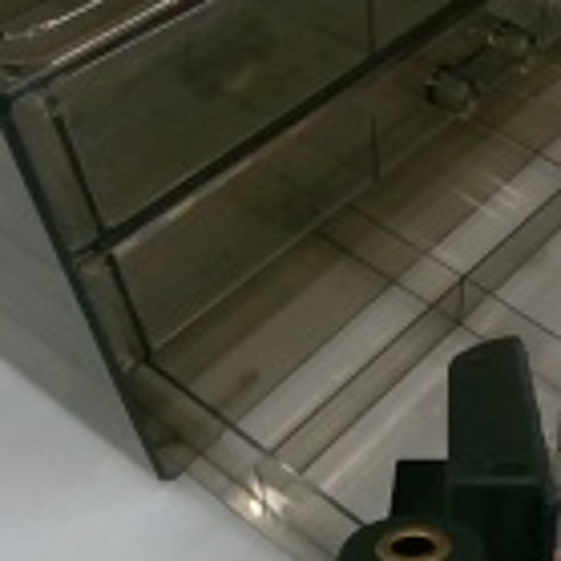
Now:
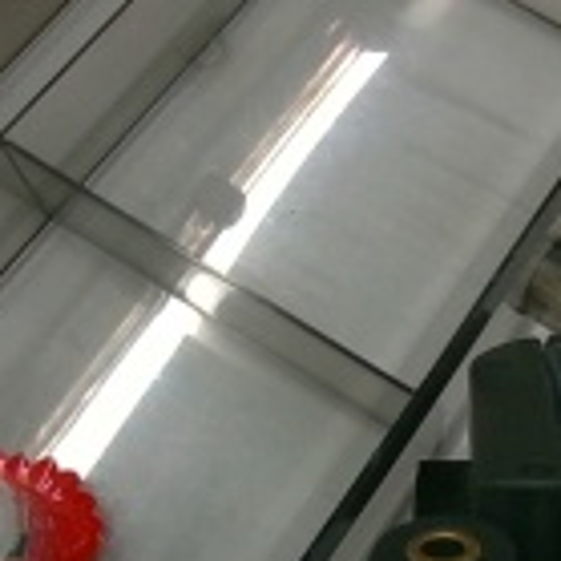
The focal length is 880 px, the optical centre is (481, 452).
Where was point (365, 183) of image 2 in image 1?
out of view
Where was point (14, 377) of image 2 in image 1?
[437, 398]
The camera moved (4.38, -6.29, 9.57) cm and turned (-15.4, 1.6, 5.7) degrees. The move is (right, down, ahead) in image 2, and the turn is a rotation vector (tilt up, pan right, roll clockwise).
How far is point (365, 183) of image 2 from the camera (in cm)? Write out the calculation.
In image 1: out of view, so can't triangulate
Depth ≈ 13.5 cm
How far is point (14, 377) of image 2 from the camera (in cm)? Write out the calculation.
In image 1: (437, 398)
Lens distortion: small
Corrected for the turn = (437, 398) rotated by (15.4, -1.6, -5.7) degrees = (391, 157)
Shift in x = 391 - 14 = 377 px
Pixels from centre = 391 - 481 = -90 px
Depth = (focal length · move right - pixels from centre · move ahead) / shift = (880 · 4.38 - (-90) · 9.57) / 377 = (3854.4 - (-861.3)) / 377 = 4715.7 / 377 = 12.5 cm
